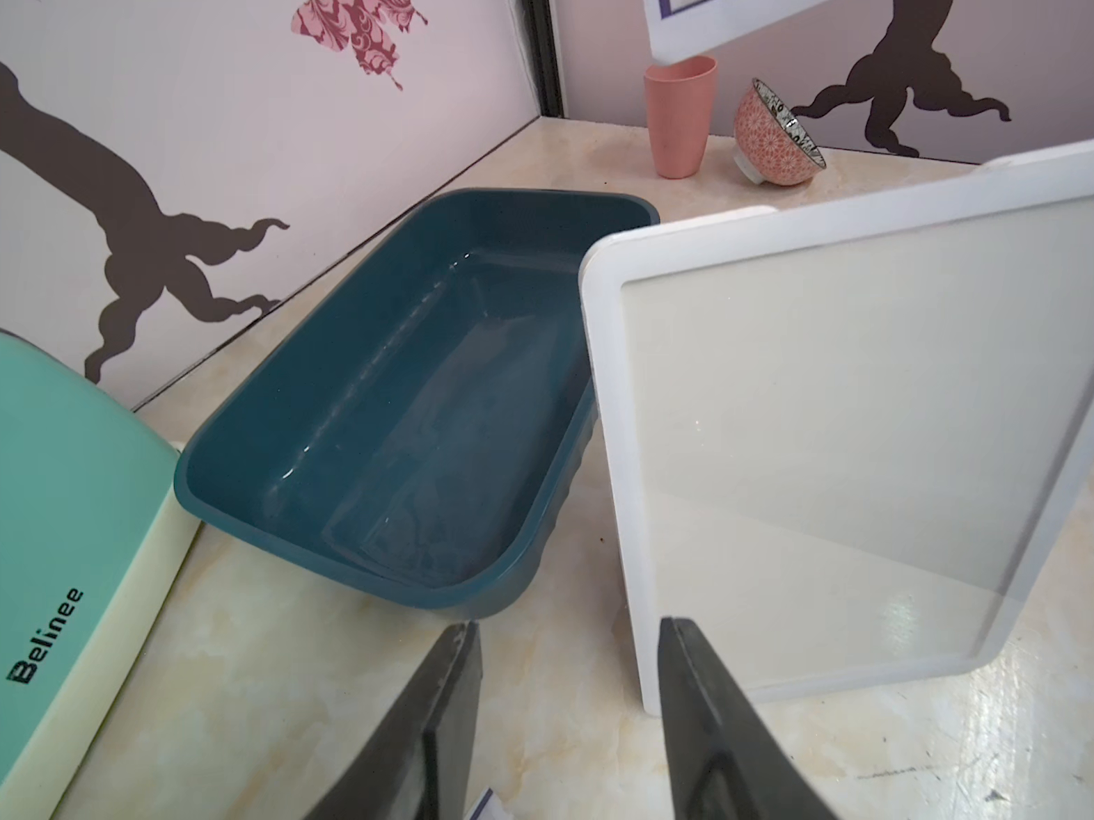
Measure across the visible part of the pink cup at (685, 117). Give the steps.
Physical size ≈ 7.2 cm
Edge pixels: (647, 117), (710, 117)
Size in pixels = 710 - 647 = 63 px
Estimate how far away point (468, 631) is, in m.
0.088
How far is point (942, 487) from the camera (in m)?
0.154
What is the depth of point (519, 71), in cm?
75.9
